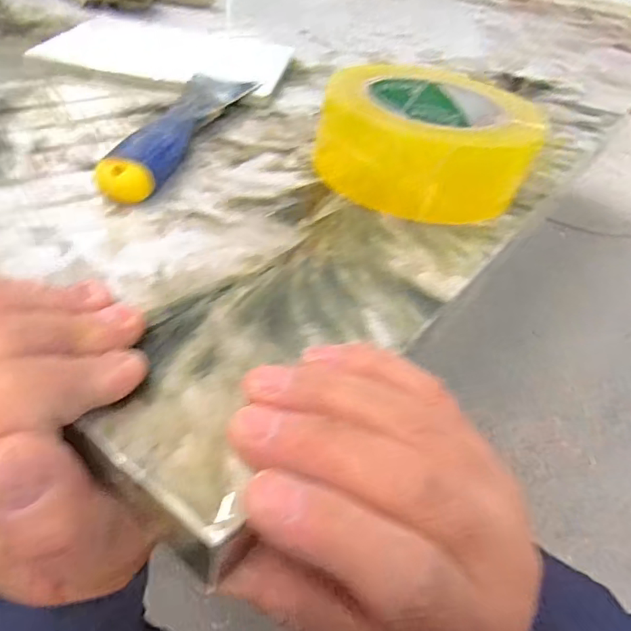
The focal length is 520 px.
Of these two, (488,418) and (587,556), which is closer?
(587,556)

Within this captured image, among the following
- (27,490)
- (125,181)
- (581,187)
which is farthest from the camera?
(581,187)

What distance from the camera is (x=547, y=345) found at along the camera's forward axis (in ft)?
5.452

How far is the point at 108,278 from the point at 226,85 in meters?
0.215

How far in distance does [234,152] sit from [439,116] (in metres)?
0.134

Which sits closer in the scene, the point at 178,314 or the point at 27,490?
the point at 27,490

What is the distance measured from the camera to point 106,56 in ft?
1.290

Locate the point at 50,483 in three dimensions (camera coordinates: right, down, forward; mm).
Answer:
(-68, 43, 124)

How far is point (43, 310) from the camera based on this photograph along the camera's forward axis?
0.163 meters

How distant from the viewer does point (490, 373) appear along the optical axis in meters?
1.508

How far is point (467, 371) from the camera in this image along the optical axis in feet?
4.946

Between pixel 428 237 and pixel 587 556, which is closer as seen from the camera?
pixel 428 237

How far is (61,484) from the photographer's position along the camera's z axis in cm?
12.7

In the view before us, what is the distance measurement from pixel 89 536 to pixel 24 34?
0.458 meters

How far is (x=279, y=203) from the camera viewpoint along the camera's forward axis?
0.920 ft

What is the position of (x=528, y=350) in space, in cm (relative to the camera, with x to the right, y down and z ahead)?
(59.7, 10.5, 161.7)

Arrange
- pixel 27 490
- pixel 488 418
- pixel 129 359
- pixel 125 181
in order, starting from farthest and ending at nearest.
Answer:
pixel 488 418 > pixel 125 181 > pixel 129 359 > pixel 27 490

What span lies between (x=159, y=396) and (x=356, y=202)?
0.174m

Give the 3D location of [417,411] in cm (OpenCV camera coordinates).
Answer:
(3.1, 3.1, 17.2)

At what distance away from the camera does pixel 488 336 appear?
1.570 metres

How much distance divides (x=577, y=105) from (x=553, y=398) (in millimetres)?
1141

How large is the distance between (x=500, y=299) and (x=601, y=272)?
1.900 feet

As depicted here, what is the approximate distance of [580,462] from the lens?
1318mm
